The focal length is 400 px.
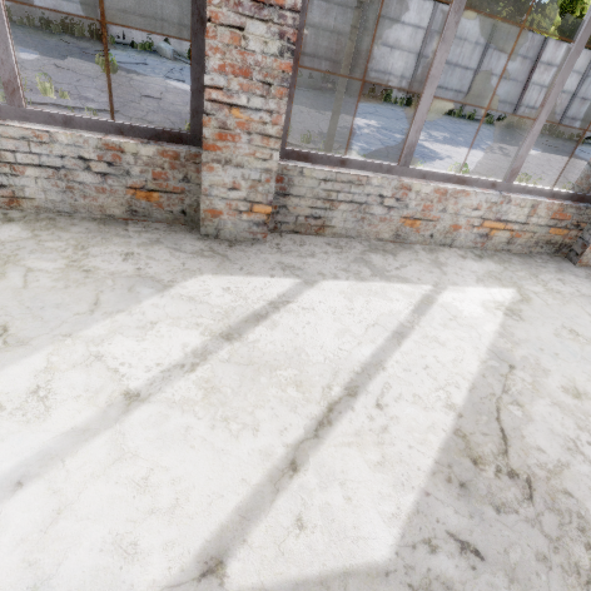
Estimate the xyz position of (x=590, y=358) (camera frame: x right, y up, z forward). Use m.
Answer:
(2.61, -0.56, 3.28)

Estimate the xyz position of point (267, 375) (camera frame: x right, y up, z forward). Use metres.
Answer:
(-0.17, -0.51, 2.59)

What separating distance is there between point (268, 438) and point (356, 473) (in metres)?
0.52

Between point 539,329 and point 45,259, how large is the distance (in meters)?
4.12

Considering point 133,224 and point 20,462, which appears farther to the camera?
point 133,224

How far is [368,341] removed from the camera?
3.00m

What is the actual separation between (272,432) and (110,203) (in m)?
2.52

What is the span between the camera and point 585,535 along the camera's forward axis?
2034 millimetres

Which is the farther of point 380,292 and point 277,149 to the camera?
point 380,292

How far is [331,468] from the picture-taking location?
215 cm

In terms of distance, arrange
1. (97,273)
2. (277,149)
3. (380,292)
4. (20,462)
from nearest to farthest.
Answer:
1. (20,462)
2. (97,273)
3. (277,149)
4. (380,292)

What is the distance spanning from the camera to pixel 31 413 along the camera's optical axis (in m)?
2.17

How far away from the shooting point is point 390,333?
10.2 feet

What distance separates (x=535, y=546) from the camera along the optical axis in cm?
195

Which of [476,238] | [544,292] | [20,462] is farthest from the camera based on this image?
[476,238]

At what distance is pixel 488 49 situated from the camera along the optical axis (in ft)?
55.3

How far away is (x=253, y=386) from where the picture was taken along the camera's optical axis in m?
2.51

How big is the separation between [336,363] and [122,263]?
1.82 m

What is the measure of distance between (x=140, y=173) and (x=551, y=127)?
22.2 metres

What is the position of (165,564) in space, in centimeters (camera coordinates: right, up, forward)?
(-53, -112, 172)

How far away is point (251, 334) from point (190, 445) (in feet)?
2.95

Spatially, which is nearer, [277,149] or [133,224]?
[277,149]

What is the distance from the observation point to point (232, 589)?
168 centimetres
